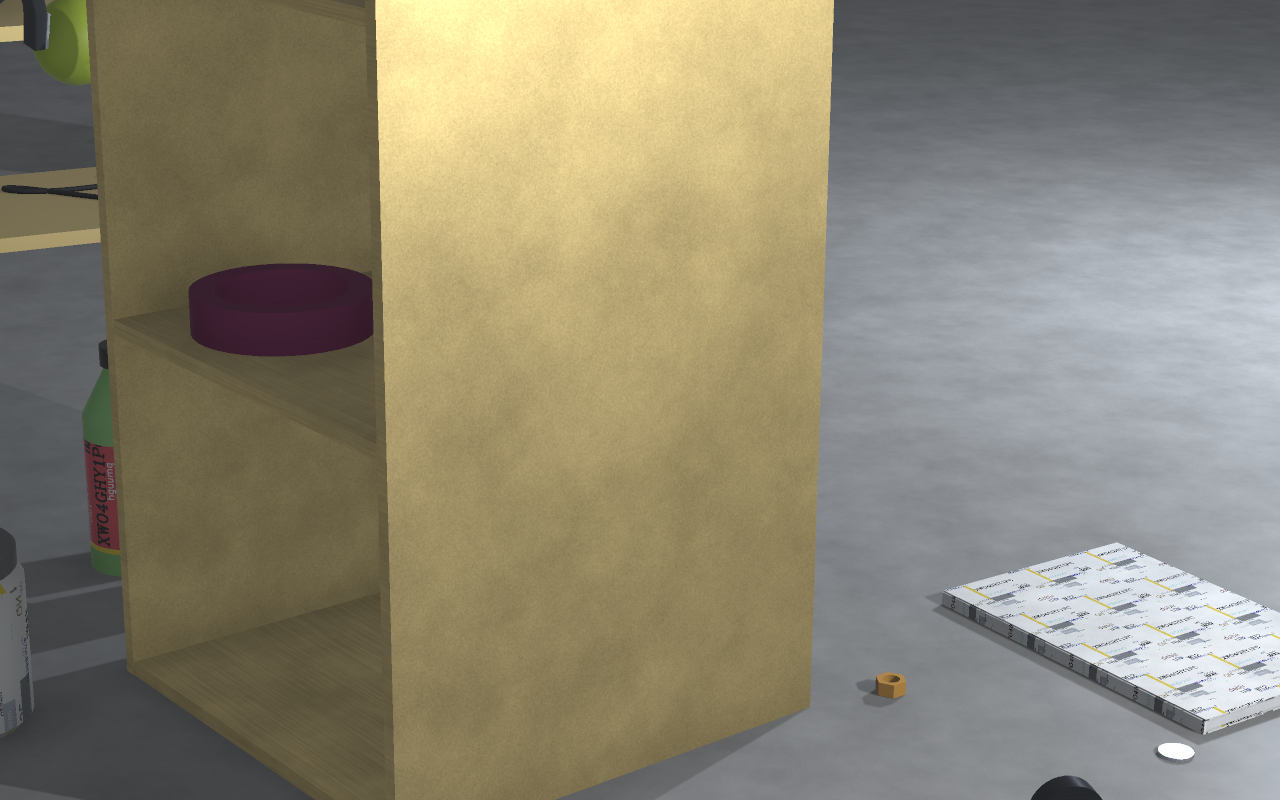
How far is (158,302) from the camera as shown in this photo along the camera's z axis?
137.9 centimetres

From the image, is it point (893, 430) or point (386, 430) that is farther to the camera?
point (893, 430)

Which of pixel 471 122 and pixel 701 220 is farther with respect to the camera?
pixel 701 220

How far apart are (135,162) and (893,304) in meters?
0.988

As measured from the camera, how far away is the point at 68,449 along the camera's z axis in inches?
71.09

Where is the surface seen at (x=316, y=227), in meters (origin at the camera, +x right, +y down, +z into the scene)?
(-0.190, -0.101, 1.434)

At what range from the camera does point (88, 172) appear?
2.600 m

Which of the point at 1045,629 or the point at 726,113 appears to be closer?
the point at 726,113

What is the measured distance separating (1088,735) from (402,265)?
1.626 feet

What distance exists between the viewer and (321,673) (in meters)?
1.416

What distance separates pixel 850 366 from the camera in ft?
6.619

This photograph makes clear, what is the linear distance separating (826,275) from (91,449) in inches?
35.91

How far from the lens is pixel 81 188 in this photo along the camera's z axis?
8.258 ft

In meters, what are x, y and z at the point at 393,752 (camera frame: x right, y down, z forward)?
(-0.122, 0.175, 1.211)

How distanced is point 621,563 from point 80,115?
6.073 ft

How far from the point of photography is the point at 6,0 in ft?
7.947

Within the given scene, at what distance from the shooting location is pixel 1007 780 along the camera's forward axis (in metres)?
1.314

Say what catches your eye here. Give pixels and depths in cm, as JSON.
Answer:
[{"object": "nut", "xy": [890, 685], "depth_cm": 140.8}, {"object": "coin", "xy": [1175, 752], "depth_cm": 134.4}]
